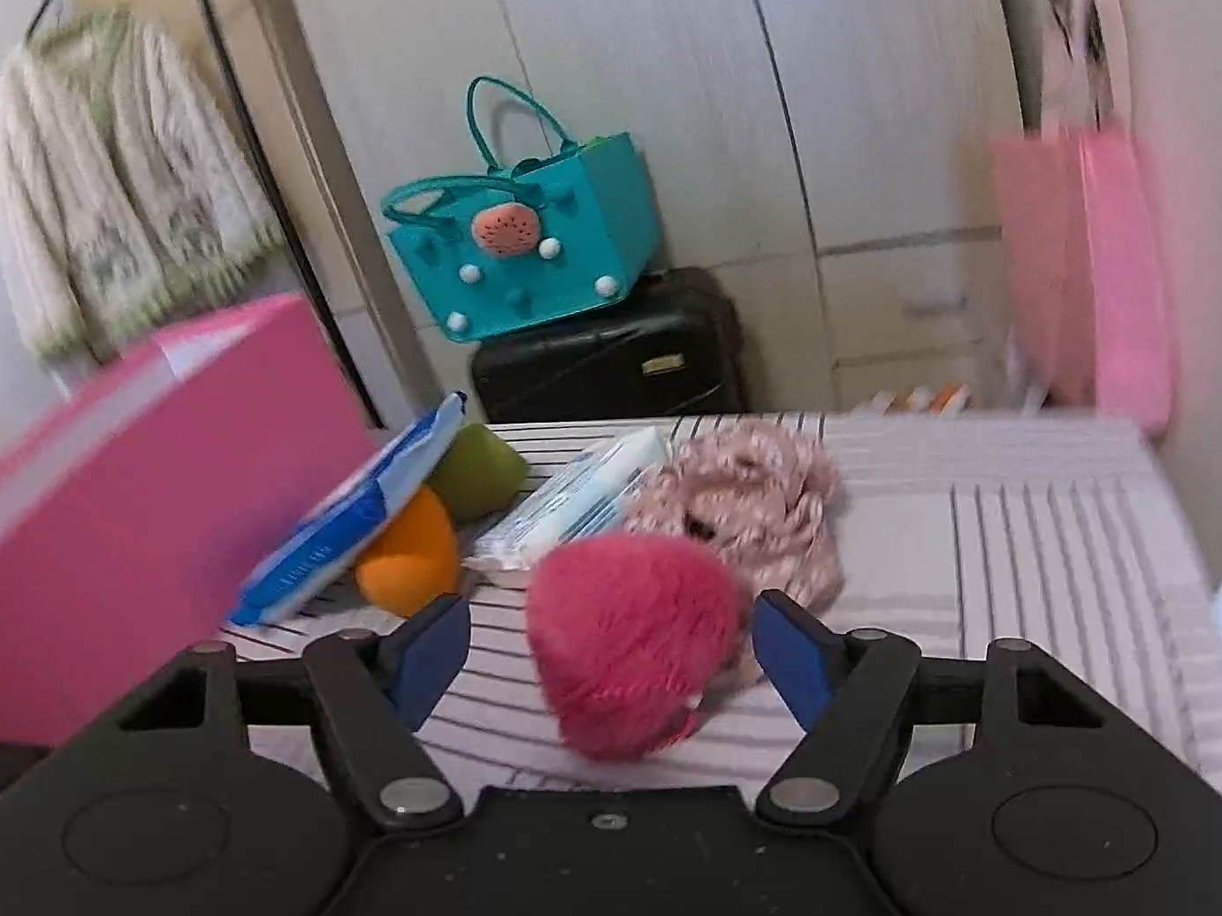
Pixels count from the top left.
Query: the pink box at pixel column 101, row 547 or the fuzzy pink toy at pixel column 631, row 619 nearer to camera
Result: fuzzy pink toy
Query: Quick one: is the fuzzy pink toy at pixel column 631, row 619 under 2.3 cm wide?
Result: No
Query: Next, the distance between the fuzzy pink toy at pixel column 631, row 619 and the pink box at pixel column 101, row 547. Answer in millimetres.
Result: 231
